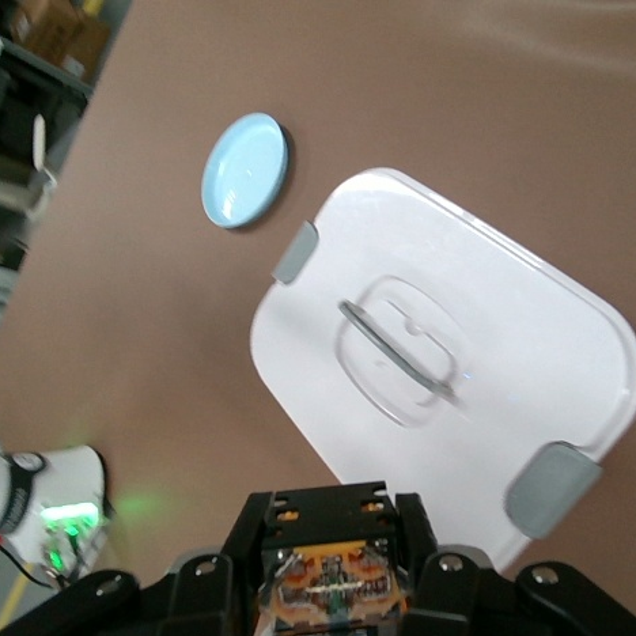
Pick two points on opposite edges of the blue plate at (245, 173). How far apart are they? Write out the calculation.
Real span ~ 18.3 cm
Edge pixels: (223, 225), (267, 115)
Span in pixels = sqrt((267 - 223)**2 + (225 - 115)**2) = 118 px
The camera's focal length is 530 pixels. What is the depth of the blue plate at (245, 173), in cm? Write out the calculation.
Distance = focal length * real span / span in pixels = 530 * 18.3 / 118 = 82.2 cm
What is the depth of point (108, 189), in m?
1.12
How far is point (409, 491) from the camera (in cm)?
40.0
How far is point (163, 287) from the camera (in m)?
0.92
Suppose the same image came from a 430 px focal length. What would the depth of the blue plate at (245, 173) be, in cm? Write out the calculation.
Distance = focal length * real span / span in pixels = 430 * 18.3 / 118 = 66.7 cm
